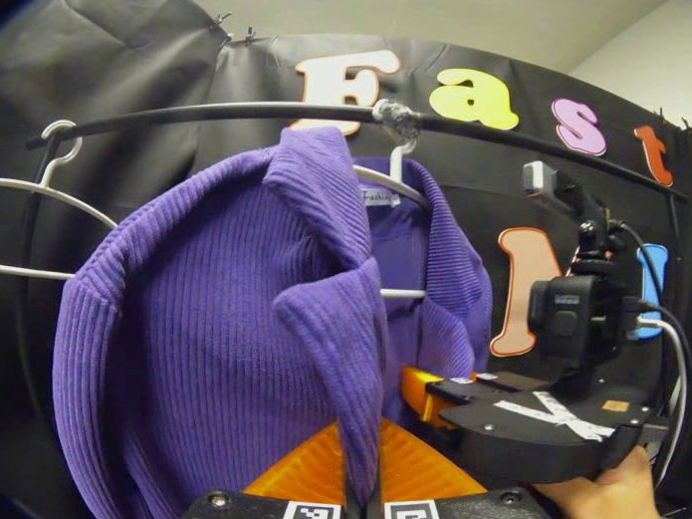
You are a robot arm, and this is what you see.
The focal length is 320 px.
Of point [236, 360] and point [575, 74], the one sitting further away is point [575, 74].
Of point [182, 240] and point [194, 61], the one sitting further away is point [194, 61].
Of point [302, 105] and point [451, 68], the one sitting further away is point [451, 68].
Point [314, 71] has a depth from the camera of 0.69 m.
Point [451, 68] lies at a distance from point [236, 360] of about 0.90 m.
